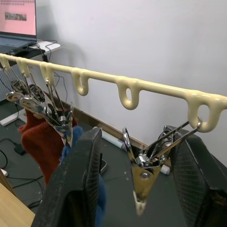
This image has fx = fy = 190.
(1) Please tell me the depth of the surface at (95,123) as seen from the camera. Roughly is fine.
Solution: 1470 millimeters.
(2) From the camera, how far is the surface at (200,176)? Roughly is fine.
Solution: 64 millimeters.
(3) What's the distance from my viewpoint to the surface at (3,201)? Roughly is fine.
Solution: 321 millimeters.
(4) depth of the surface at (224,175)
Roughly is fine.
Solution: 62 millimeters.
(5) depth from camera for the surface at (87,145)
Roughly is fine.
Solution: 78 millimeters.
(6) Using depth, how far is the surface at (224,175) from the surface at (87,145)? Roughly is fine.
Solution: 52 millimeters.
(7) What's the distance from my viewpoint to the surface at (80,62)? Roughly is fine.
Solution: 1251 millimeters.
